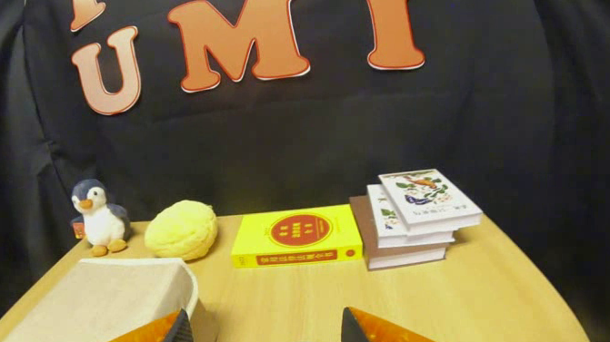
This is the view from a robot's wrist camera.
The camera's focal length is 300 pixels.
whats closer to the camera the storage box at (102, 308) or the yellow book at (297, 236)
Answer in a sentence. Of the storage box at (102, 308) and the yellow book at (297, 236), the shallower in depth is the storage box.
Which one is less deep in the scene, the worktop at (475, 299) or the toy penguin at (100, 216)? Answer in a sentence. In the comparison between the worktop at (475, 299) and the toy penguin at (100, 216), the closer to the camera is the worktop.
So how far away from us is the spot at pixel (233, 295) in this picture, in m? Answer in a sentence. From the viewpoint of this photo, the spot at pixel (233, 295) is 0.481 metres away.
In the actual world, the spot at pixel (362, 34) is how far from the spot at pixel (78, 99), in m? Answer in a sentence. distance from the spot at pixel (362, 34) to the spot at pixel (78, 99) is roughly 0.968 metres
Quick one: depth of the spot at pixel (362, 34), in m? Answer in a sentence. The spot at pixel (362, 34) sits 0.721 metres from the camera.
